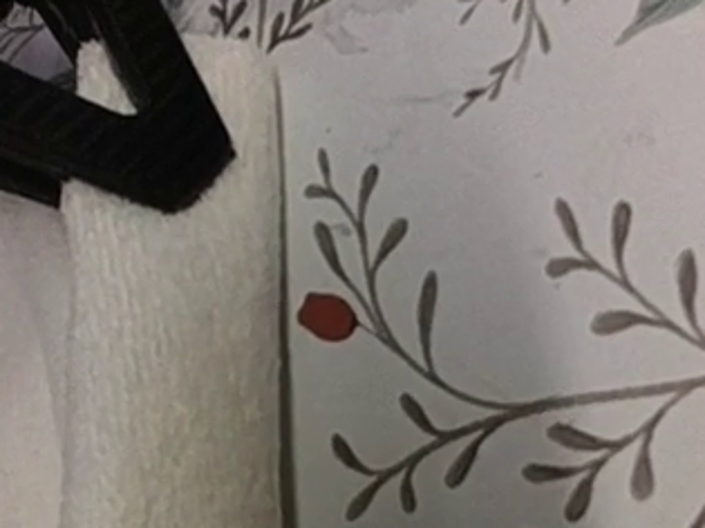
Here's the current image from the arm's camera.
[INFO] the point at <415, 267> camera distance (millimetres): 116
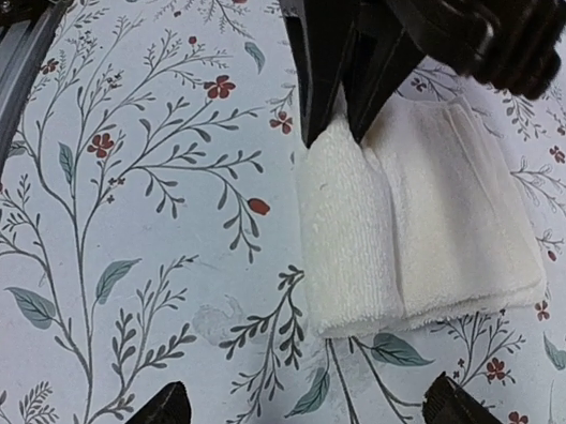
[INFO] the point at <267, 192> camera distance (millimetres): 183
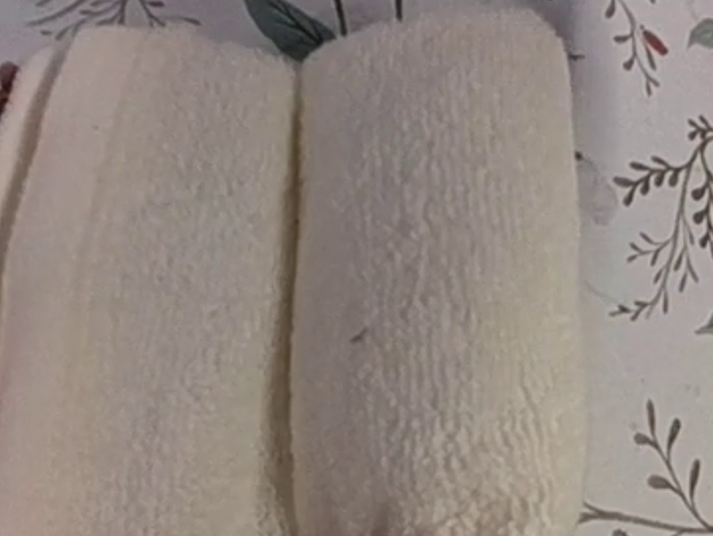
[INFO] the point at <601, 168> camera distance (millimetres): 163
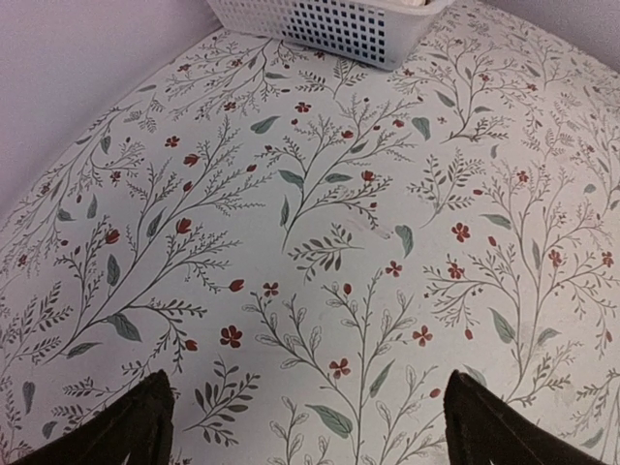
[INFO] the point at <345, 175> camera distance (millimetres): 285
